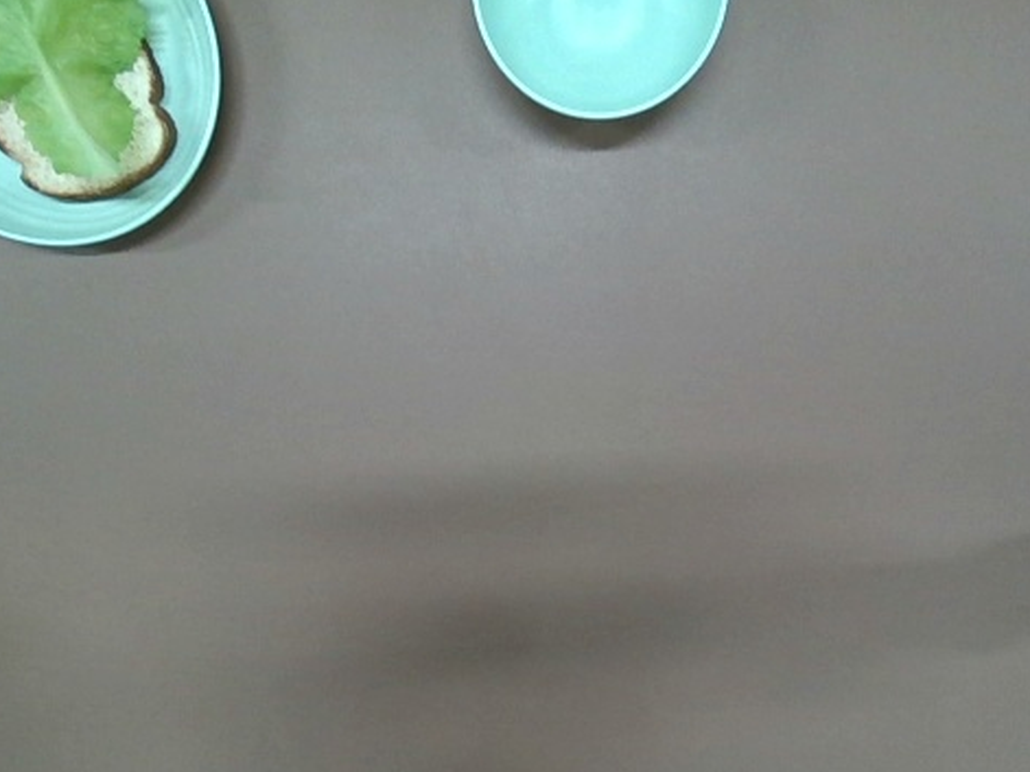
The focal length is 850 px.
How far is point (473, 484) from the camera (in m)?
0.549
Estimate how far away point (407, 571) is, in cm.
56.1
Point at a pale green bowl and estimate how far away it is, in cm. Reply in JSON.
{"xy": [600, 29], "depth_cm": 48.3}
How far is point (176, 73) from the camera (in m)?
0.481
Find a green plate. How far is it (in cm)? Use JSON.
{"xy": [189, 106], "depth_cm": 48.3}
